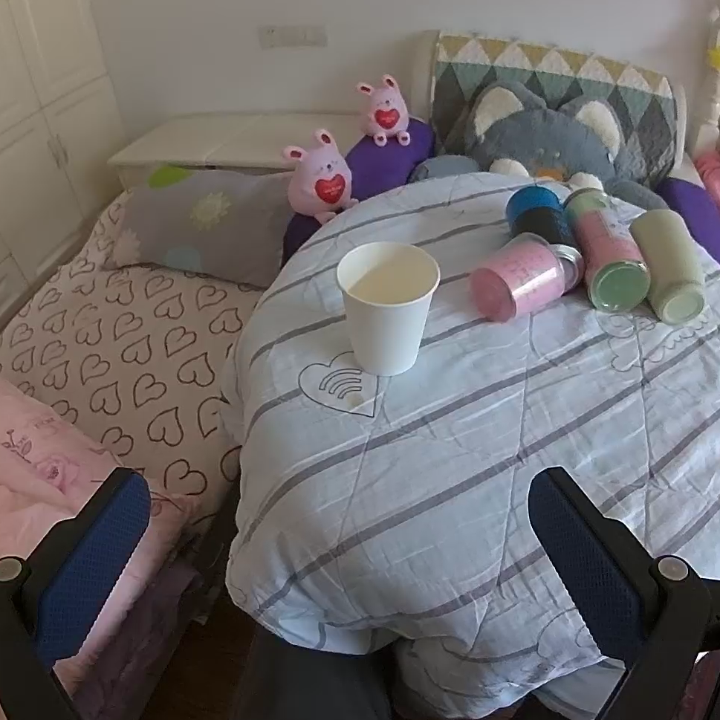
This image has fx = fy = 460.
- How long is the white paper cup at (389, 281) in reality?
- 10.0cm
- Do you know how wide the white paper cup at (389, 281) is?
- 6.1cm
- Can you see whether the striped quilt at (385, 513) or the pink can at (521, 278) is farther from the camera?
- the pink can
- The striped quilt at (385, 513) is how far from the white paper cup at (389, 281)?
- 17.1cm
